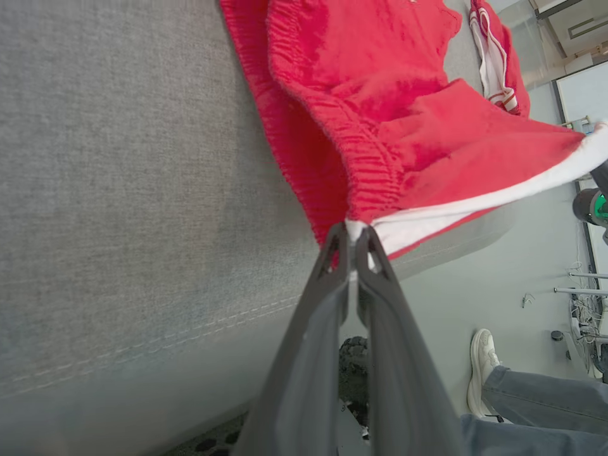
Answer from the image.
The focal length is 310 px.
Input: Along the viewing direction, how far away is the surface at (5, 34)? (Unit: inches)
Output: 4.0
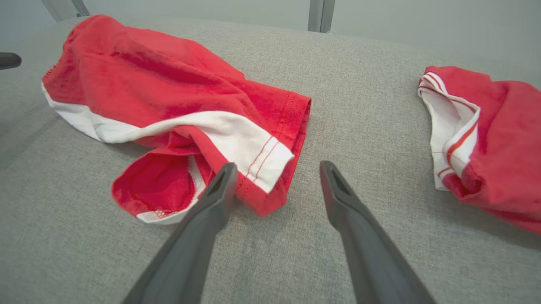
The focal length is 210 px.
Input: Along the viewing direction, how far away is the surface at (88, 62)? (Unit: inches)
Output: 7.0
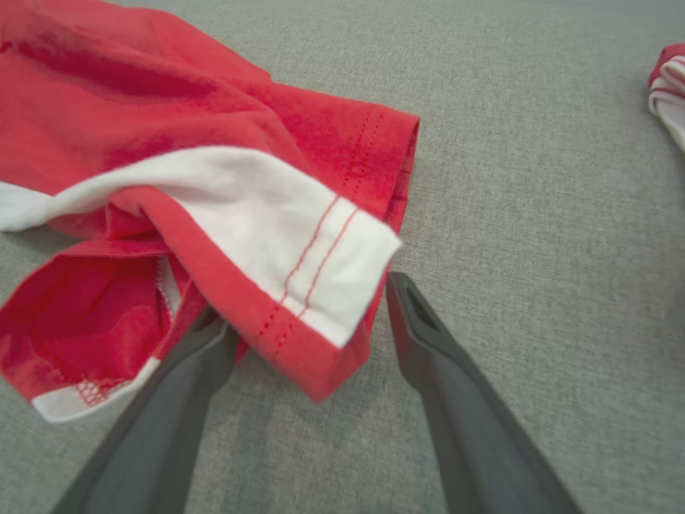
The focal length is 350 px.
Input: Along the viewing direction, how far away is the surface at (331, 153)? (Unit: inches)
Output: 5.2
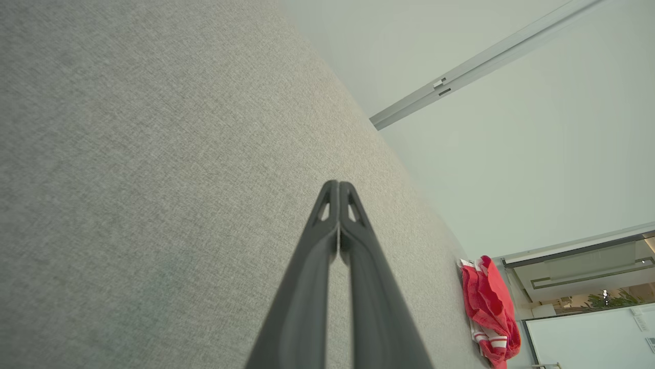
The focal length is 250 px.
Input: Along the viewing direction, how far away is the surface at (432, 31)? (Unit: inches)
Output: 23.4
